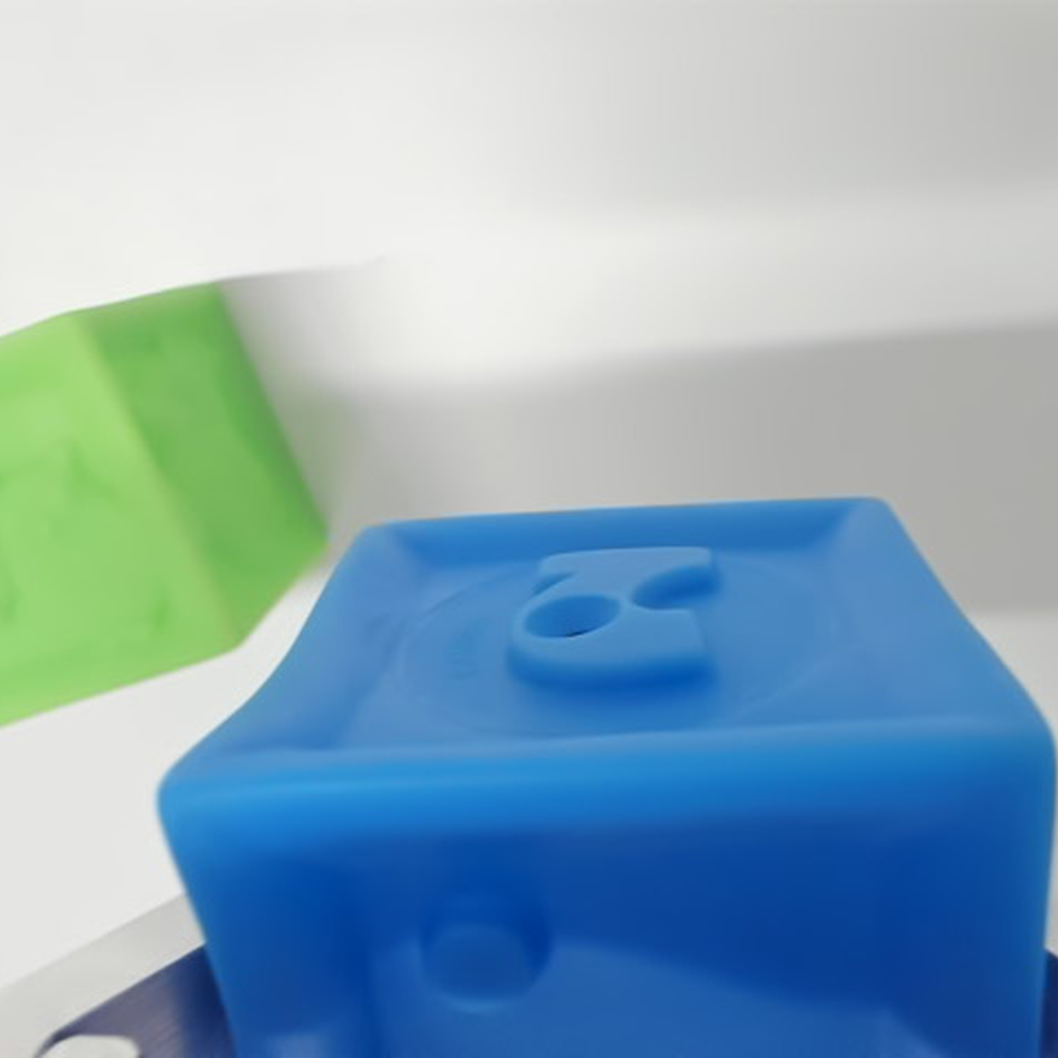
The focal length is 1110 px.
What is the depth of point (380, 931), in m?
0.075
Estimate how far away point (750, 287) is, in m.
0.211
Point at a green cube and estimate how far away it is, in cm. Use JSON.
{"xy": [124, 516], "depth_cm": 17.0}
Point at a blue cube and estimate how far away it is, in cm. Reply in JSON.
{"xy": [664, 781], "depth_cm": 7.1}
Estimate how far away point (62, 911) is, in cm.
25.1
